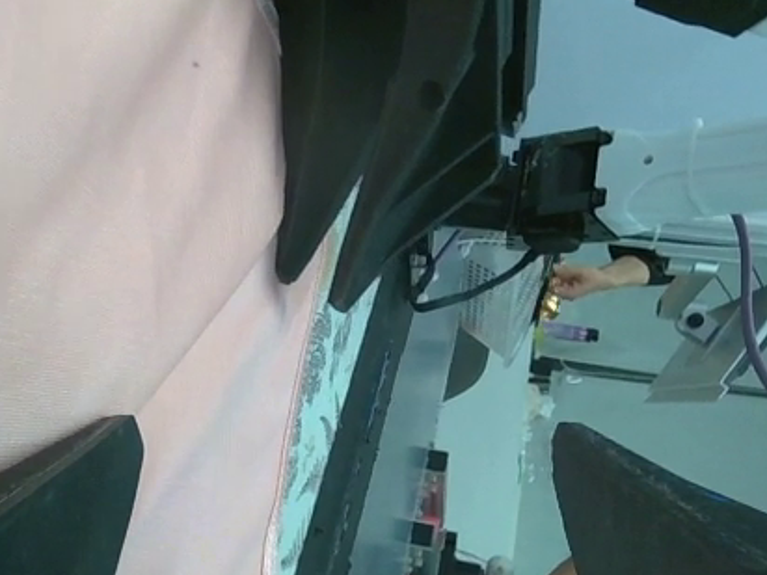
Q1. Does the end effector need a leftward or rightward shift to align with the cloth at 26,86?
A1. To line up with the cloth at 26,86, the gripper must shift left.

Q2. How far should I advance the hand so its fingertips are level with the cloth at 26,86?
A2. Ignoring sideways offset, the cloth at 26,86 is ahead of the fingertips along the tool axis by 3.1 cm.

